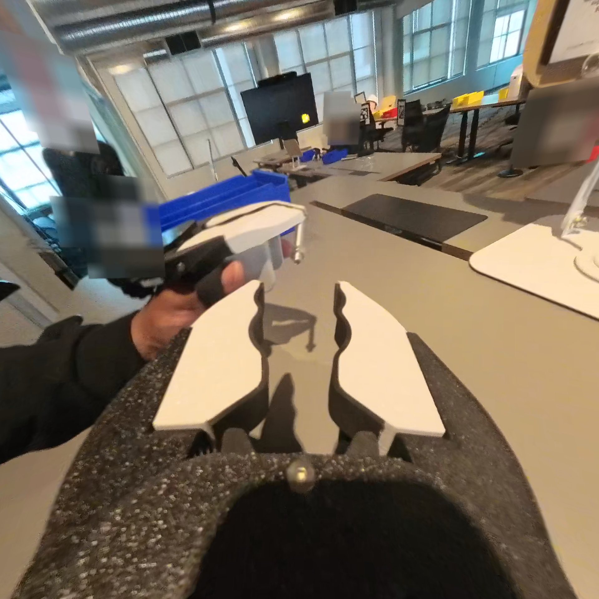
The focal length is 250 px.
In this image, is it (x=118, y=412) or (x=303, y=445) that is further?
(x=303, y=445)

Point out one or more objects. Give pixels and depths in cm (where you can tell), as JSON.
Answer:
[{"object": "blue bin", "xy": [226, 197]}, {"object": "black mat", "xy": [415, 217], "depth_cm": 42.4}, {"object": "bolt", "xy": [299, 238], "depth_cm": 17.0}]

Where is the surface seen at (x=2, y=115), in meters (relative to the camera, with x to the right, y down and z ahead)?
(-4.181, -2.583, 3.536)

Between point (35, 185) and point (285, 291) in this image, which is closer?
point (285, 291)

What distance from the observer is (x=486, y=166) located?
3622mm

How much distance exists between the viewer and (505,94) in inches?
125.76

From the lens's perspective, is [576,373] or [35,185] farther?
[35,185]

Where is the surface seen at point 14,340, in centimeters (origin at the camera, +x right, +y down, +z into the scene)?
(-246.8, 35.3, 217.9)

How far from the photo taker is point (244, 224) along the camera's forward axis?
0.561 feet

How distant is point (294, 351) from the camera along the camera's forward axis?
26.1cm

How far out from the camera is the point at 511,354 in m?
0.199

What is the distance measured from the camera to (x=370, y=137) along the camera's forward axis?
441.8 centimetres

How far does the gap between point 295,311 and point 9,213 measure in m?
4.389

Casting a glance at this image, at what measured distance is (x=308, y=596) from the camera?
3.6 centimetres

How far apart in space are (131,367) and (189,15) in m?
5.605

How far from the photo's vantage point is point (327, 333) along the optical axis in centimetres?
26.9

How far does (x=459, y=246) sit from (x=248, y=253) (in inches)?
11.36

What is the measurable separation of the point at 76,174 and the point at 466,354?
315 mm
